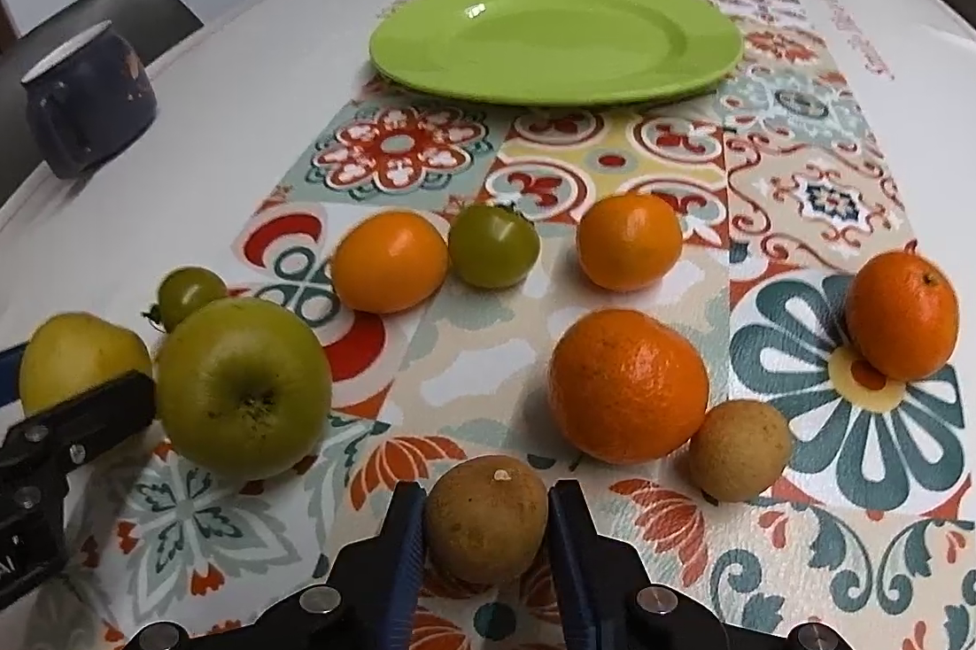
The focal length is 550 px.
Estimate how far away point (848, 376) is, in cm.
14.4
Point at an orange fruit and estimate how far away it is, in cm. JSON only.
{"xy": [628, 385], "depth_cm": 11.6}
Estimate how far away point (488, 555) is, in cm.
10.3
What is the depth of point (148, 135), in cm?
29.9
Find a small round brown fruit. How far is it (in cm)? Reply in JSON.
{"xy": [485, 514], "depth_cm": 10.3}
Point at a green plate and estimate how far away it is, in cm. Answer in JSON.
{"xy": [520, 38], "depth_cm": 29.0}
